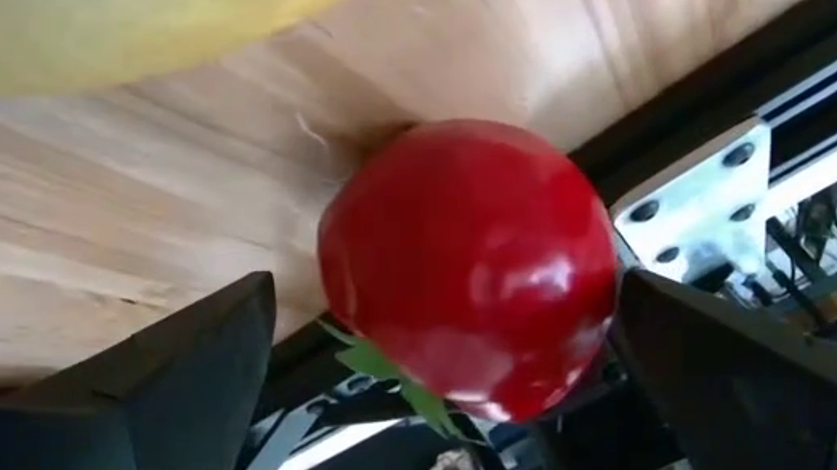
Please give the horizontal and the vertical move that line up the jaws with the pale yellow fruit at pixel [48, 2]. Left: 2.6 in, up: 2.2 in
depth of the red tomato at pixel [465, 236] 3.8 in
